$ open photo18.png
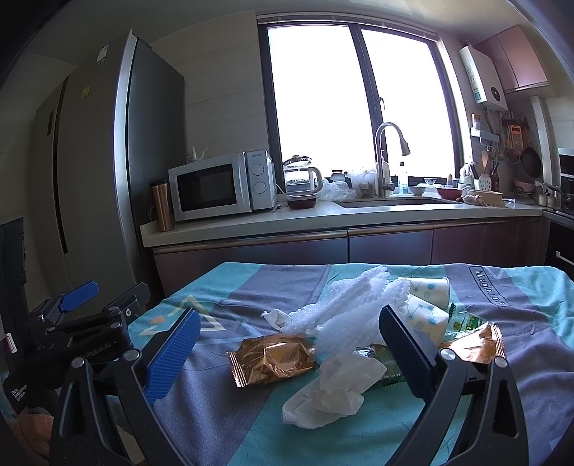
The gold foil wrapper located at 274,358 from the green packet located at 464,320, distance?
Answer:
roughly 9.8 inches
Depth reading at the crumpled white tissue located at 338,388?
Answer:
roughly 6.3 inches
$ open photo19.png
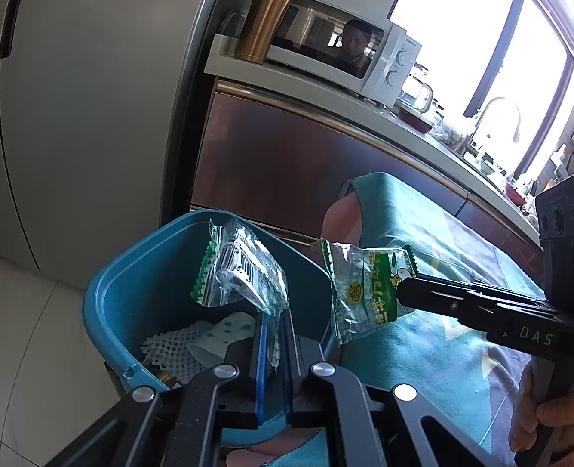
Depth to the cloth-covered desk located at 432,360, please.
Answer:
roughly 6.5 inches
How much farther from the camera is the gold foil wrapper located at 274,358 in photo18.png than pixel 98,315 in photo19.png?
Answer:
2.8 inches
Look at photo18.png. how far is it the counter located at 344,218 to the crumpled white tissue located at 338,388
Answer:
roughly 22.8 inches
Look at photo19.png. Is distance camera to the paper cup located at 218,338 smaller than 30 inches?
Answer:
yes
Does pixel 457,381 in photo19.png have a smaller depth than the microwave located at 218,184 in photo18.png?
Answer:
yes
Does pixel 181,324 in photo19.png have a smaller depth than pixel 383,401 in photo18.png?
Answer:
no
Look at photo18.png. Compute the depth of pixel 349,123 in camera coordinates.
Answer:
roughly 47.3 inches
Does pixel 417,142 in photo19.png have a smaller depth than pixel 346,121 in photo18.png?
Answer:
yes
